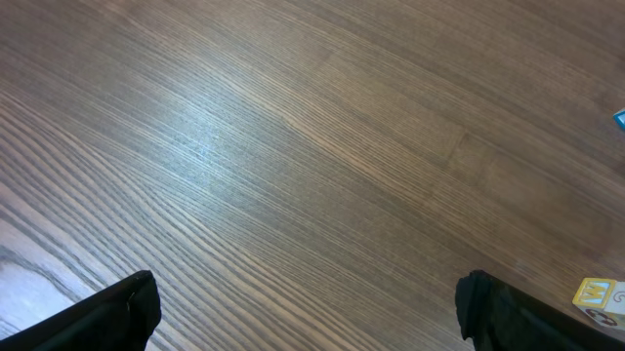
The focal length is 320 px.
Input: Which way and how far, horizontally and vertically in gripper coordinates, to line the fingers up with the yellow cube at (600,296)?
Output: Move 25.0cm right and 14.3cm down.
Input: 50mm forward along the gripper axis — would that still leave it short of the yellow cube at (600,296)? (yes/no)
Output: Yes
